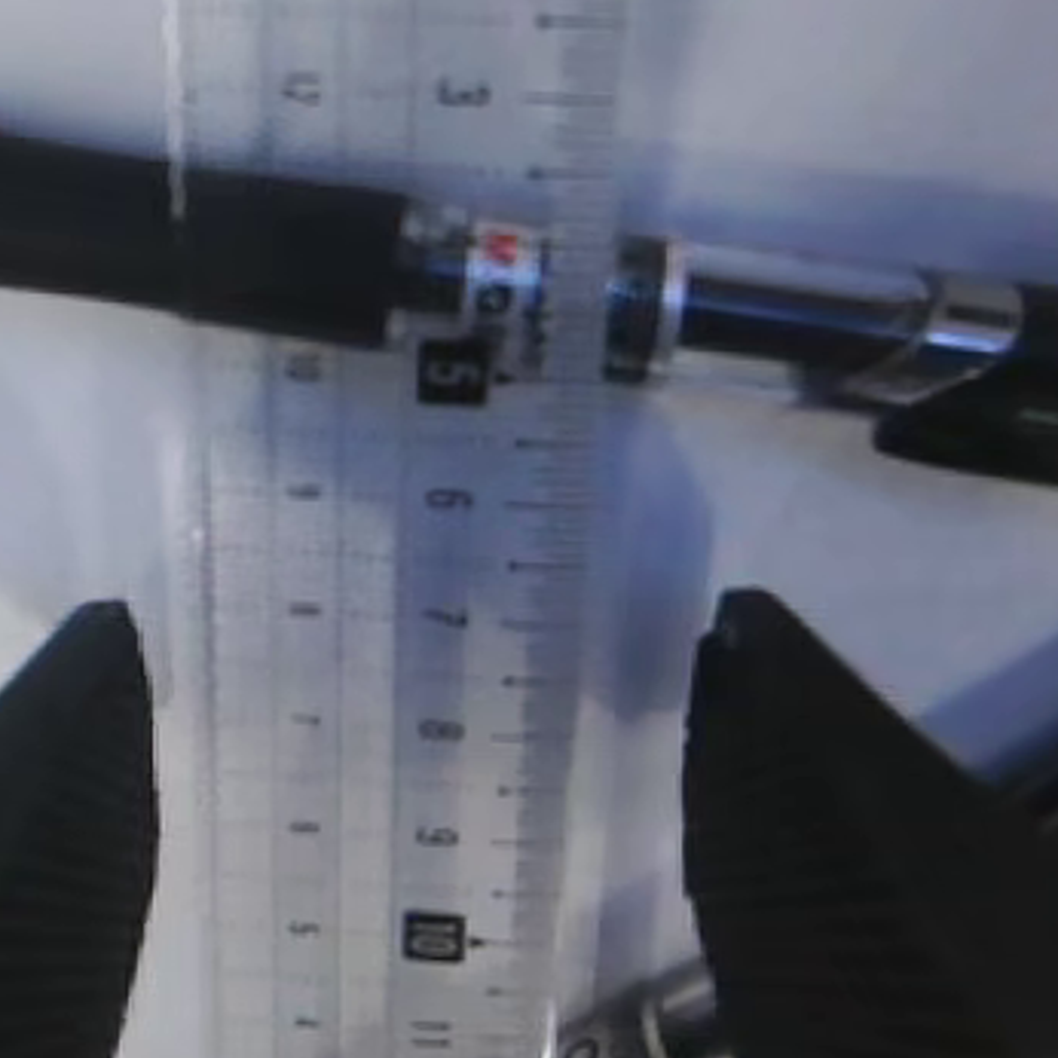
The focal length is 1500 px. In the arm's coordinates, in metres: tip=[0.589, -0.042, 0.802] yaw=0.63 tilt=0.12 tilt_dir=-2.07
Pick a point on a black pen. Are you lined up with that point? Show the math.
Black pen: at (362, 249)
Where the gripper would land: (410, 634)
Error right in the image ≈ -0.004 m
Error up in the image ≈ 0.034 m
Image right, in the arm's axes = (cos(yaw), sin(yaw)) = (cos(0.63), sin(0.63)) = (0.808, 0.589)
Image up, in the arm's axes = (-sin(yaw), cos(yaw)) = (-0.589, 0.808)
Move = error right × image right + error up × image up = -0.004 × (0.808, 0.589) + 0.034 × (-0.589, 0.808) = (-0.023, 0.025) m
Goal = tip + move = (0.589, -0.042) + (-0.023, 0.025) = (0.566, -0.017) m
Distance to move = √((-0.023)² + 0.025²) = 0.034 m
Lined up (within 0.02 m)? 0.034 ≥ 0.02, so no
